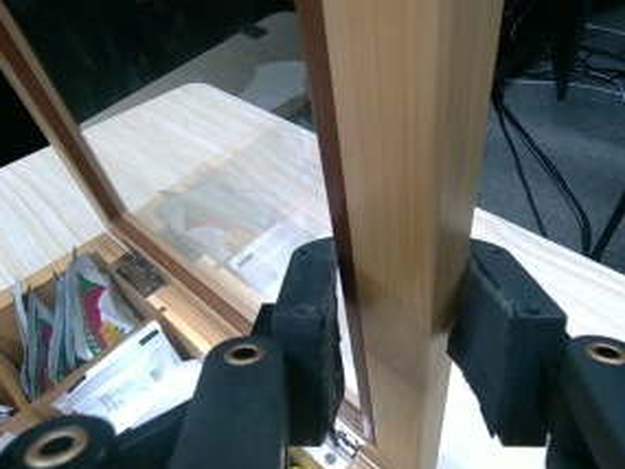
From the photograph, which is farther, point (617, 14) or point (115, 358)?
point (617, 14)

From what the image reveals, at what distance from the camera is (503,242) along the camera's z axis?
35.9 cm

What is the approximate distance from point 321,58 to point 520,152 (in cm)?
156.8

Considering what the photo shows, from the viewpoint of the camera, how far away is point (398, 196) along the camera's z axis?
7.1 centimetres

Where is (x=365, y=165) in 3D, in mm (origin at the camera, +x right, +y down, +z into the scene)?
(8, -10, 72)

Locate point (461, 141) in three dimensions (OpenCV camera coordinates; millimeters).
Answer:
(21, -13, 65)

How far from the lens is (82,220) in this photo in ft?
1.403

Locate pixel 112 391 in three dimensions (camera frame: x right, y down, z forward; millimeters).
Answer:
(-93, 74, 231)

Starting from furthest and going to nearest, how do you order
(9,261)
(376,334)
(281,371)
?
(9,261)
(376,334)
(281,371)

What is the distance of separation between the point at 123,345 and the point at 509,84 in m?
1.873

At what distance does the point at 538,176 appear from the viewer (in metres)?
1.378

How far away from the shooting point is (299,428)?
0.077m

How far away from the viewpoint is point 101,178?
26.9cm

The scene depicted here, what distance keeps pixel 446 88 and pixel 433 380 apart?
2.79 inches

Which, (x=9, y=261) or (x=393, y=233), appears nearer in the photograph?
(x=393, y=233)

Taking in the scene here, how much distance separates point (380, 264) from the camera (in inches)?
3.34

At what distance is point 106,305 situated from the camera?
0.273m

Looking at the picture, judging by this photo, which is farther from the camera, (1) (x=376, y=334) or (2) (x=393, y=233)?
(1) (x=376, y=334)

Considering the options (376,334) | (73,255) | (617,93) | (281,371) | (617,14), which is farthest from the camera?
(617,14)

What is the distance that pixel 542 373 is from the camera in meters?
0.071

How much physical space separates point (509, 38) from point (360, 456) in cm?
190.2

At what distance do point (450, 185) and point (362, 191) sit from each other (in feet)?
0.047

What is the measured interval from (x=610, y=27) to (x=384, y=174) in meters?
2.302
